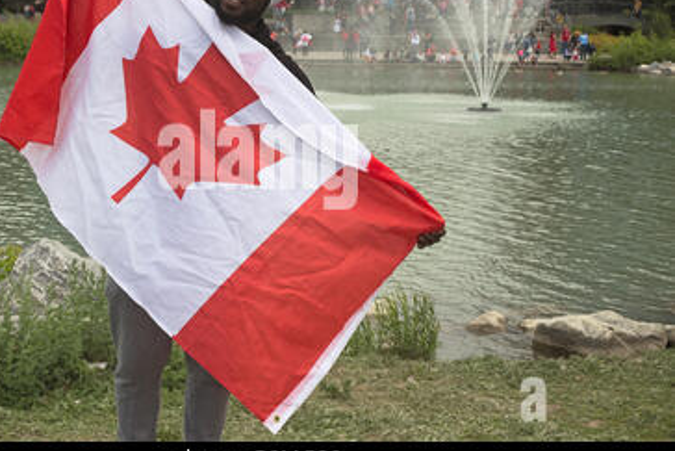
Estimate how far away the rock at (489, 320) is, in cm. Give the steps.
Opposite edges: (466, 326), (507, 323)
Actual size: about 34.4 cm
Size in the image = sqrt((507 - 466)^2 + (326 - 323)^2) = 41 px
Focal length: about 1100 px
Depth = focal length * actual size / size in the image = 1100 * 34.4 / 41 = 922.9 cm
